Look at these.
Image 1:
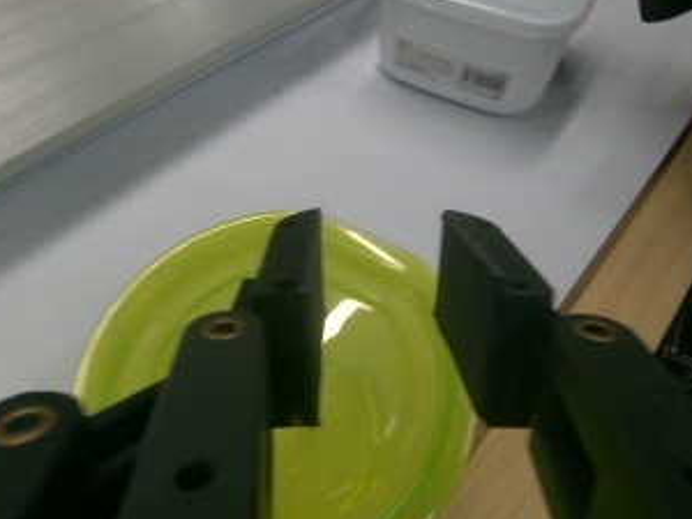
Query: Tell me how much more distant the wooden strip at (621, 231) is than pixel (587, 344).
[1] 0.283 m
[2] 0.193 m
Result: 2
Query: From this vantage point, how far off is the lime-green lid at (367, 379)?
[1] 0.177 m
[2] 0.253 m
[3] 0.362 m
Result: 1
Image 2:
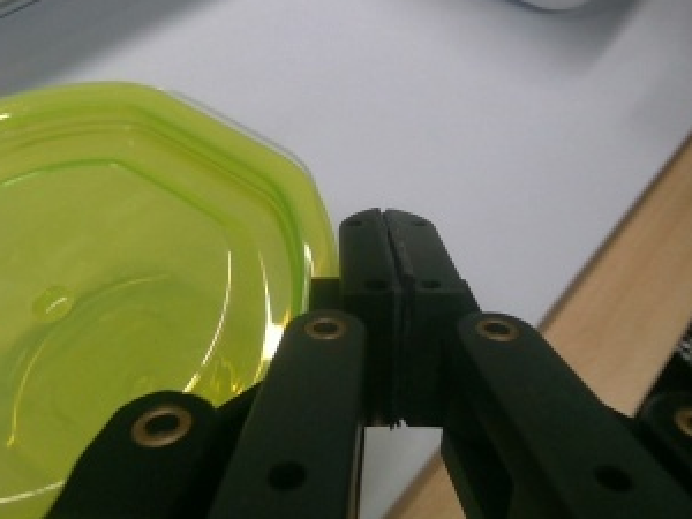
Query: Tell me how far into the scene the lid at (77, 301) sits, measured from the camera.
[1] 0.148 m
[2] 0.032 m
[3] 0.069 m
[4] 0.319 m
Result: 1
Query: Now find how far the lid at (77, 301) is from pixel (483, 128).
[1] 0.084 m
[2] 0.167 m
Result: 2
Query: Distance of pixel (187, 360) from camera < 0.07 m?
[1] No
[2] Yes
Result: 1
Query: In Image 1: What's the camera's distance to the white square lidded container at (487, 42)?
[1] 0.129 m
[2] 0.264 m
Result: 2
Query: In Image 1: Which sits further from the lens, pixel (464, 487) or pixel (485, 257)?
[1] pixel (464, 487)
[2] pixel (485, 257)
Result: 1
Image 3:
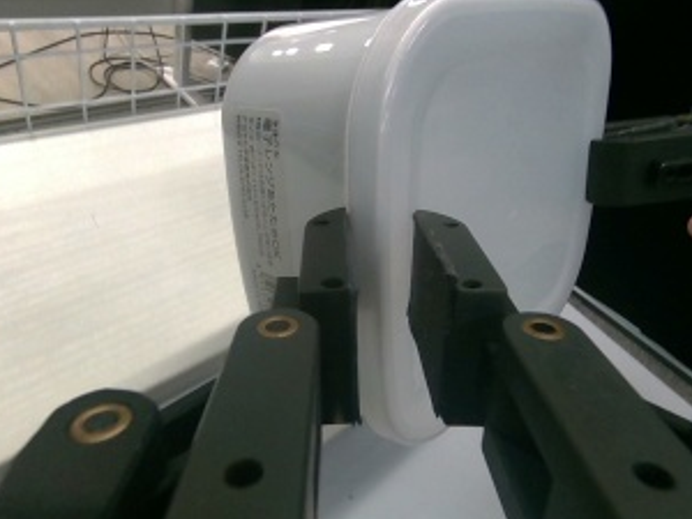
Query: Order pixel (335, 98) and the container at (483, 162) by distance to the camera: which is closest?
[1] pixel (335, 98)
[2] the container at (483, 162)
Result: 1
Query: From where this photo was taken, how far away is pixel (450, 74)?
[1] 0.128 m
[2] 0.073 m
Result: 1
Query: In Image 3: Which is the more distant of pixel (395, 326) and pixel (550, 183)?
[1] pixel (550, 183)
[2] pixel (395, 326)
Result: 1
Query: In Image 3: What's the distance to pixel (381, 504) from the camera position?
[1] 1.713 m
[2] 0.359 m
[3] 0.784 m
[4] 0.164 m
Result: 2
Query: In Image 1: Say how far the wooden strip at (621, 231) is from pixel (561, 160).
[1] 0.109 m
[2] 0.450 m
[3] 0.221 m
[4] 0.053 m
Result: 4
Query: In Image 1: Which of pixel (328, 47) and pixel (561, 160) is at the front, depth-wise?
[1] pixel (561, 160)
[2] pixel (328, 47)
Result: 1
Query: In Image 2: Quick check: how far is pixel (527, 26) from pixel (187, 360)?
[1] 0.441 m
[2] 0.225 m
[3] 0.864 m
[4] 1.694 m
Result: 2
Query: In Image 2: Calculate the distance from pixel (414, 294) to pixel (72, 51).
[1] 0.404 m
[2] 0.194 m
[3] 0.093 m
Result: 2
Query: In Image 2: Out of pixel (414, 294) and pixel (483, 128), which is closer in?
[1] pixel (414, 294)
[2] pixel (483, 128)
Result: 1
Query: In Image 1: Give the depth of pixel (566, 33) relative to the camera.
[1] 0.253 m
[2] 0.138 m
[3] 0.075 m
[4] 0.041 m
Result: 1
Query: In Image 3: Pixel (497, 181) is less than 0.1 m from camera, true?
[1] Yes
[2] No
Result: 2
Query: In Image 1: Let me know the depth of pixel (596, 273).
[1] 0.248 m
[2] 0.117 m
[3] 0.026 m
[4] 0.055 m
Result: 1
